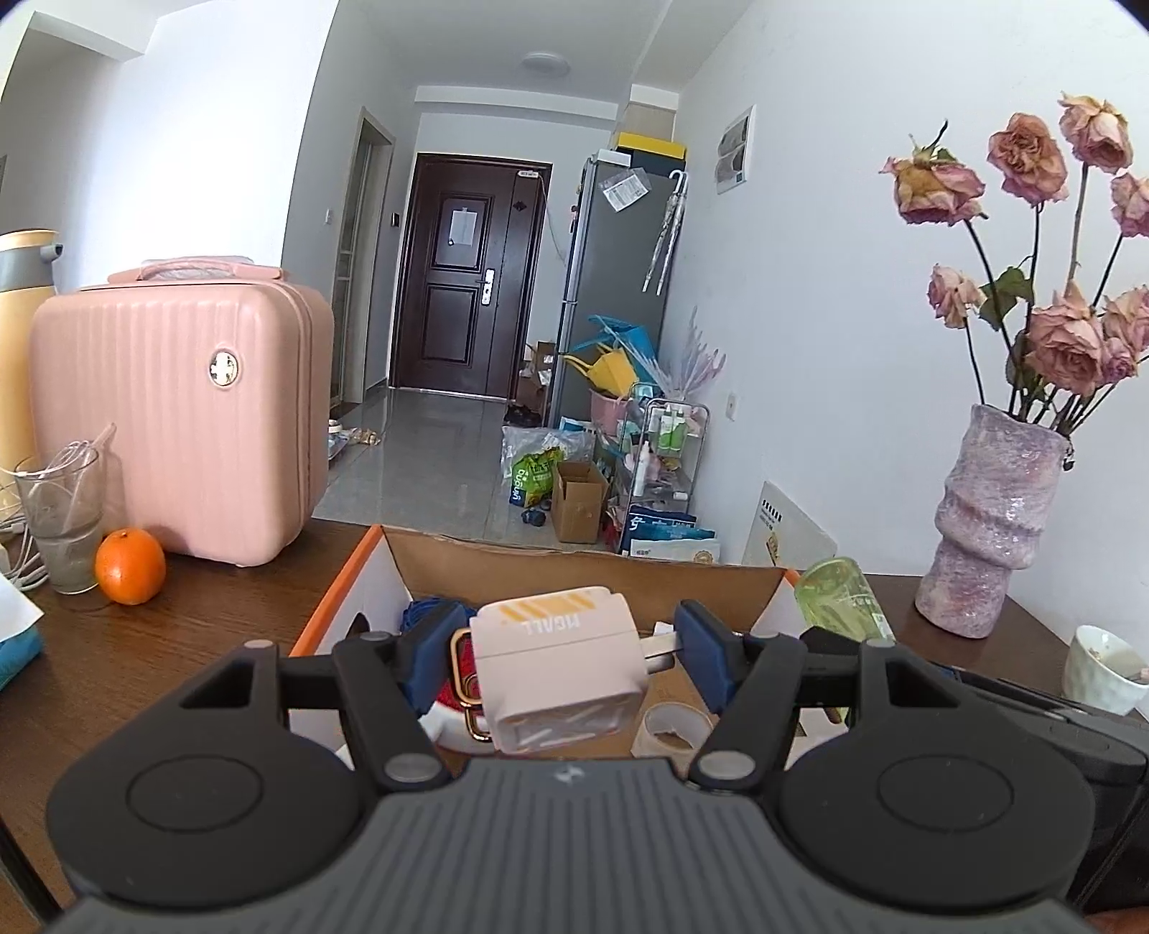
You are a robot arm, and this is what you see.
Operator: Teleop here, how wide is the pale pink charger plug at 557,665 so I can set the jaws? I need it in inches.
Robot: Approximately 1.6 in.
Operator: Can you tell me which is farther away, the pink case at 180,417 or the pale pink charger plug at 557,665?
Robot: The pink case.
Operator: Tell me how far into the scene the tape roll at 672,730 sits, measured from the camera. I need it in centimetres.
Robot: Approximately 28.8 cm.
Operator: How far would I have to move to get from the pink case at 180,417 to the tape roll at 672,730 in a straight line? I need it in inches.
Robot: Approximately 16.2 in.
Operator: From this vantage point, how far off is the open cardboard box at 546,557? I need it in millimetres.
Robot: Approximately 393 mm.
